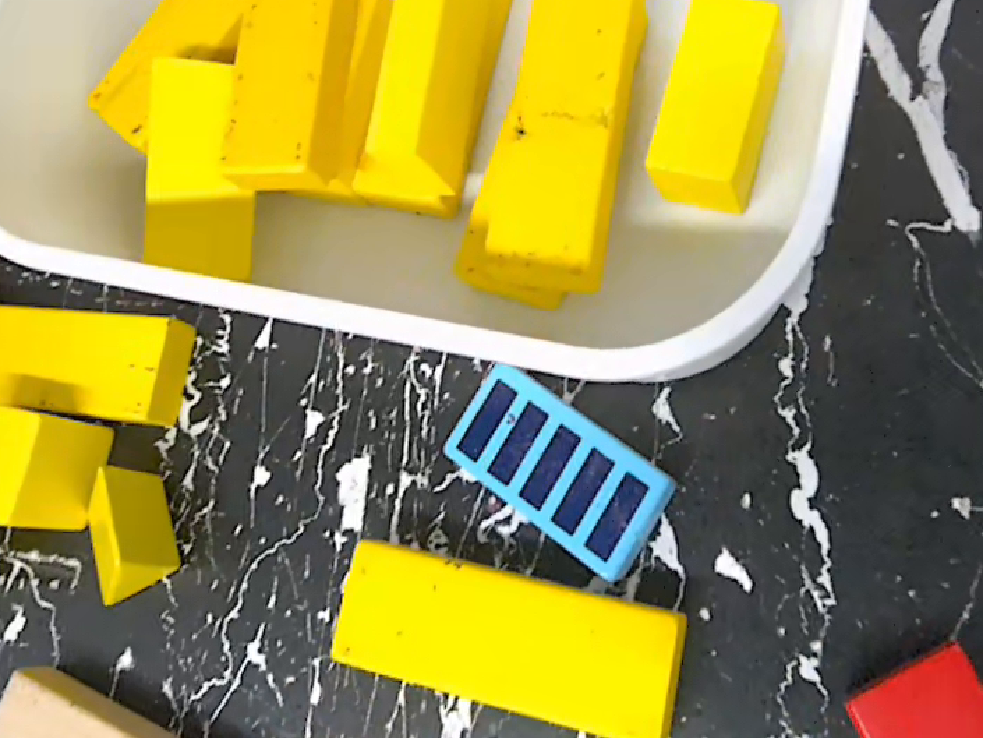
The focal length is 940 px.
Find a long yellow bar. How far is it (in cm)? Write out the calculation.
Pixel: (519, 645)
Edge pixels: (342, 601), (677, 685)
Apparent span = √((677 - 342)² + (685 - 601)²) = 345 px
Physical span ≈ 9.1 cm
Depth = focal length · physical span / apparent span = 940 · 9.1 / 345 = 24.8 cm
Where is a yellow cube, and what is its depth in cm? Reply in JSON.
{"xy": [17, 476], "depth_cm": 26.7}
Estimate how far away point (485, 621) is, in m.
0.241
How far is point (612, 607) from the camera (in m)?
0.235
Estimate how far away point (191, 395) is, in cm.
29.5
